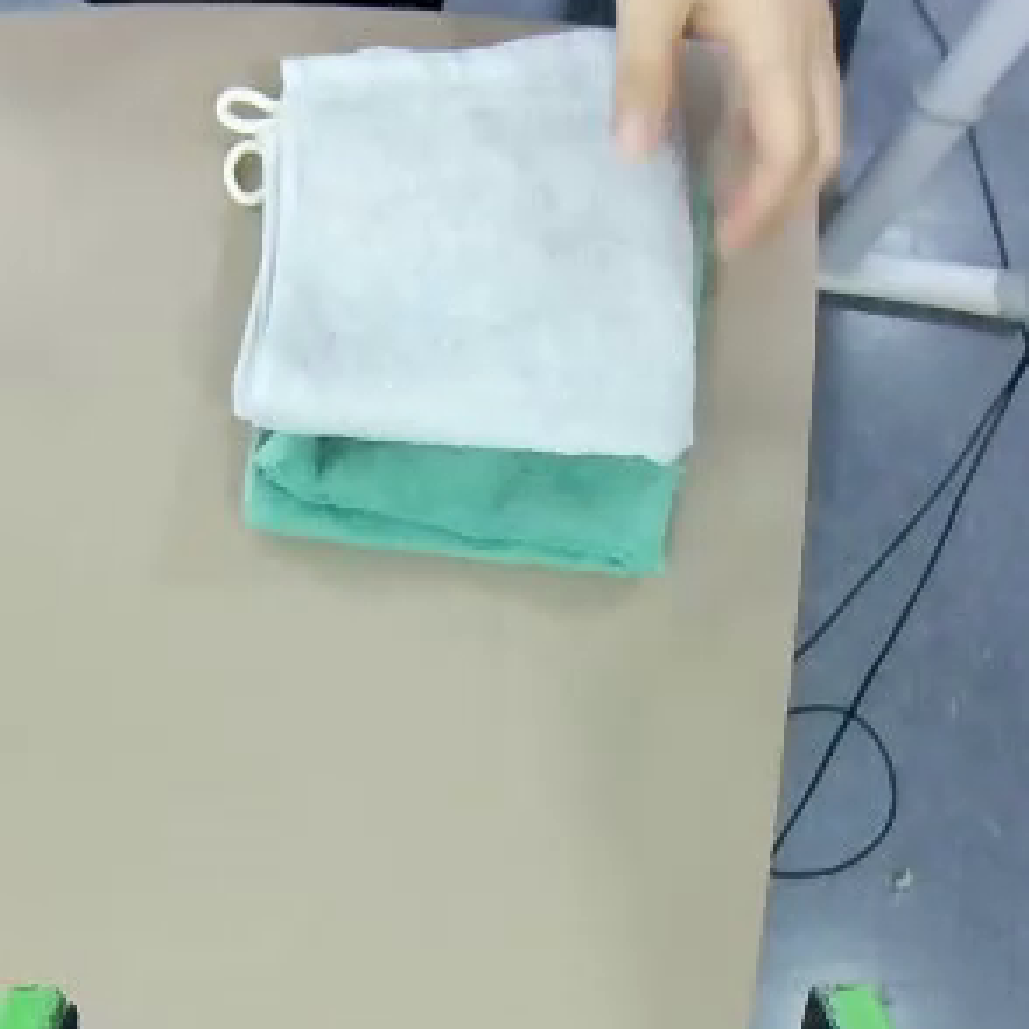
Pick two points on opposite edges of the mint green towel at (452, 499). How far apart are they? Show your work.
Actual size ≈ 17.0 cm
Edge pixels: (246, 481), (668, 519)
Size in pixels = √((668 - 246)² + (519 - 481)²) = 424 px
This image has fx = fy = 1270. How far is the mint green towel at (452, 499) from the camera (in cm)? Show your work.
Depth = focal length · actual size / size in pixels = 1270 · 17.0 / 424 = 50.9 cm
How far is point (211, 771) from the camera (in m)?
0.524
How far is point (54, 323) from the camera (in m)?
0.536
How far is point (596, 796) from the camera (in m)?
0.514
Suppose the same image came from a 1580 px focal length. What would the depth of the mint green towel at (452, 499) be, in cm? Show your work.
Depth = focal length · actual size / size in pixels = 1580 · 17.0 / 424 = 63.3 cm
